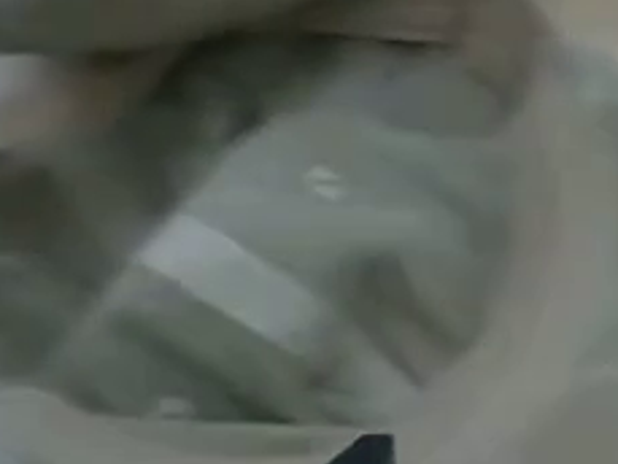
Between point <66, 149> and point <454, 333>, what's the distance (centimetres)? A rough figure will do. Just the number.
14
How far from the camera would you say point <217, 276> is (centimetres)? A rough figure will do. Just the number.
21
From this vantage point, how far off is point <58, 362> (centimetres)? A rough figure will do. Just the number.
23
distance from point <58, 362> to point <136, 303> (centimetres)? A rough figure will do. Just the number.
3
